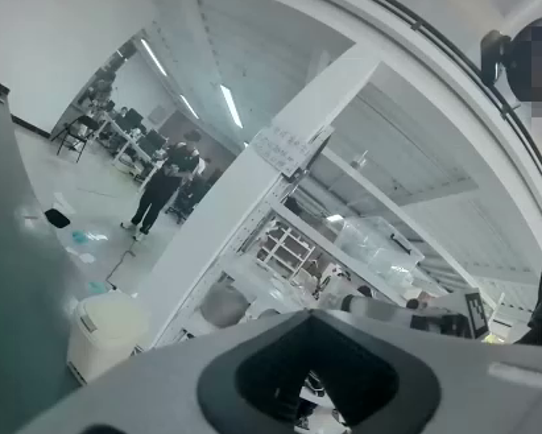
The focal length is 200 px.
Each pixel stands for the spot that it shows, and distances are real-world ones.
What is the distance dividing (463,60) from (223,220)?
2.214 m

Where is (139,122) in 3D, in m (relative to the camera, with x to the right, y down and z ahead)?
(-3.412, -2.374, 4.480)

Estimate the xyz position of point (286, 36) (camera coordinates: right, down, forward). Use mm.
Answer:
(98, -1923, 1699)

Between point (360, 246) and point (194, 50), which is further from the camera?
point (194, 50)

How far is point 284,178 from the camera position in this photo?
1.099 metres

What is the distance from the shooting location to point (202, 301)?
1.224m

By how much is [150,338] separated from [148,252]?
1.916 m

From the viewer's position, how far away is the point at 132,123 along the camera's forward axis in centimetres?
445.4

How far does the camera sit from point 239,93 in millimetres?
3544

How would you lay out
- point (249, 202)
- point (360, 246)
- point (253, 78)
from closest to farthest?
point (249, 202)
point (360, 246)
point (253, 78)

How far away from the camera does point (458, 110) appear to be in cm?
99.0

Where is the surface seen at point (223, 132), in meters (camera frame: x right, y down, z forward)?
(-1.222, -2.099, 4.808)

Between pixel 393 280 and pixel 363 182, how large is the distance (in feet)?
2.106

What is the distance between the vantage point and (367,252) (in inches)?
43.03

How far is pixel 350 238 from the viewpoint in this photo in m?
1.329

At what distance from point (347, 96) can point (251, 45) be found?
1.994m

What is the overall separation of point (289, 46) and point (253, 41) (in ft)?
1.970

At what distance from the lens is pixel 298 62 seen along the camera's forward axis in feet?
6.382

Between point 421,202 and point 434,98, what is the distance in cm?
148.3

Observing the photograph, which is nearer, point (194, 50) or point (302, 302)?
point (302, 302)

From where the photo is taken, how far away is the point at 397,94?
3.835 ft

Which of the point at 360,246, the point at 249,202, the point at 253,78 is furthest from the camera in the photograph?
the point at 253,78

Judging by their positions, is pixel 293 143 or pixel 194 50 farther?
pixel 194 50
